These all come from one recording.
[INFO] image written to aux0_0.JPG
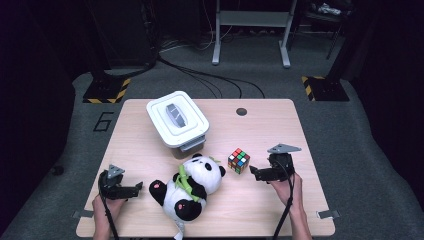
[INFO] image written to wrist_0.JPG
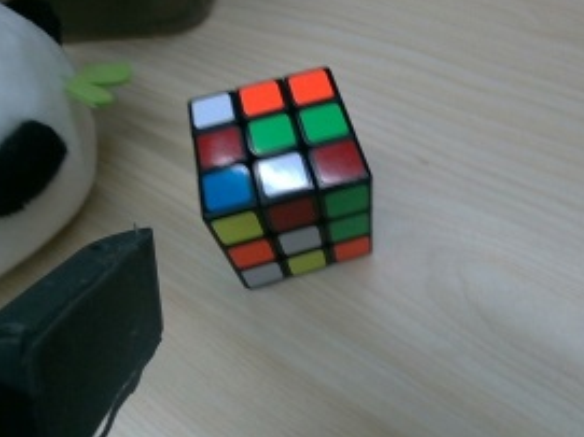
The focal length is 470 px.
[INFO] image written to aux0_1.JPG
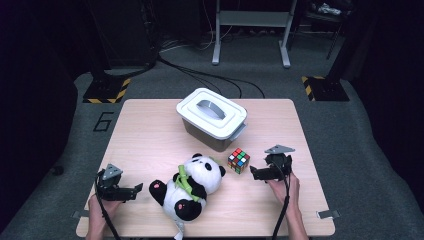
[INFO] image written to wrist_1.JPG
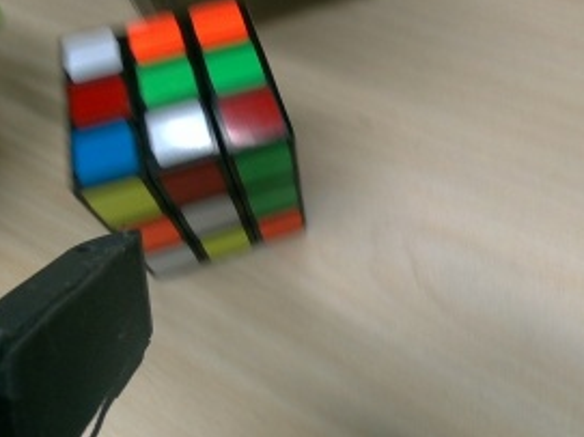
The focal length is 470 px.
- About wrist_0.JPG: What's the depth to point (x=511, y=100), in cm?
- 22.9 cm
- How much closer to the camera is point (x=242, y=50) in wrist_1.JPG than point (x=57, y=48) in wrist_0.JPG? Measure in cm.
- 7.0 cm
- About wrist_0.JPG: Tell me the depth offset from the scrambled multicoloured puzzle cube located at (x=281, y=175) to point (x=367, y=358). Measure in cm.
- 2.4 cm
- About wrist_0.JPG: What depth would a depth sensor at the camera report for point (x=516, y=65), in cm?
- 24.1 cm
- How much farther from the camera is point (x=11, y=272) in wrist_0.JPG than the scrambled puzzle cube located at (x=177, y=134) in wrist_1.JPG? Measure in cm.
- 10.0 cm
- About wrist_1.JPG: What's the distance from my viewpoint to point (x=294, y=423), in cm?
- 14.2 cm
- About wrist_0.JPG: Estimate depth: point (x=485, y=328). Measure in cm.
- 17.5 cm
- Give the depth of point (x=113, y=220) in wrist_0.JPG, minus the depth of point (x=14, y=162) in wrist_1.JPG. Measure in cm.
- 3.2 cm
